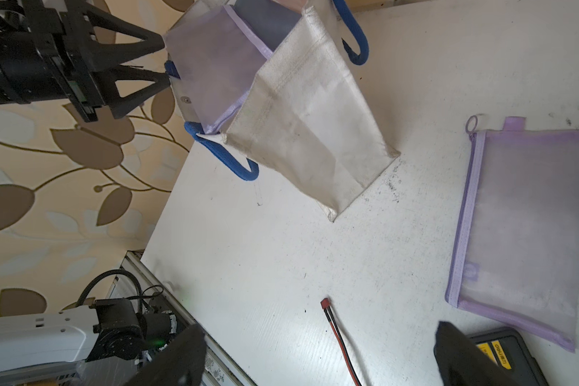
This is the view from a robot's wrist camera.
**Determine the left-right offset of the purple pencil pouch at column 514, row 278 from the fingertips. Report lengths in metres. Positive means right.**
0.230

**Along the gripper's pointing direction, would the purple pencil pouch at column 514, row 278 lie beyond a 0.07 m advance?**
Yes.

